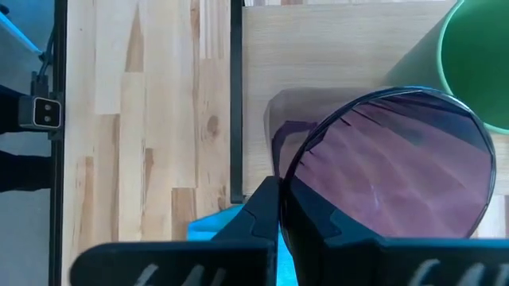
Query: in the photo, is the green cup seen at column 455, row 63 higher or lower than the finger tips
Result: higher
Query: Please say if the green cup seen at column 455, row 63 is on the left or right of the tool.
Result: right
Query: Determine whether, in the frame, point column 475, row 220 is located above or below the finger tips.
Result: below
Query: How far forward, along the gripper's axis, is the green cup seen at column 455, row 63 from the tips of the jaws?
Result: 12.4 centimetres
